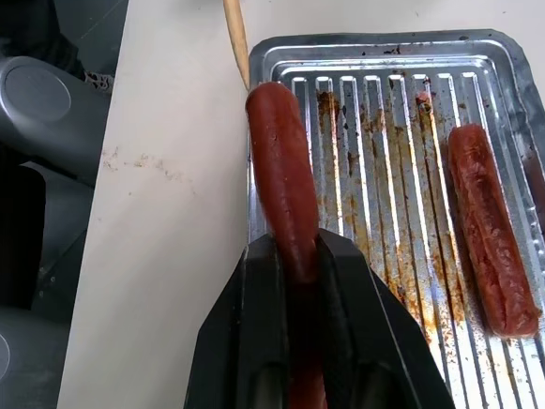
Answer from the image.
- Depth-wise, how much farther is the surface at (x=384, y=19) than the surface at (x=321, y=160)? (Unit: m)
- 0.039m
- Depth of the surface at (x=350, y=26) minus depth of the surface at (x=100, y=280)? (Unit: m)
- 0.054m
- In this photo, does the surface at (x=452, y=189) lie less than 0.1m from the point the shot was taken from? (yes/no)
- No
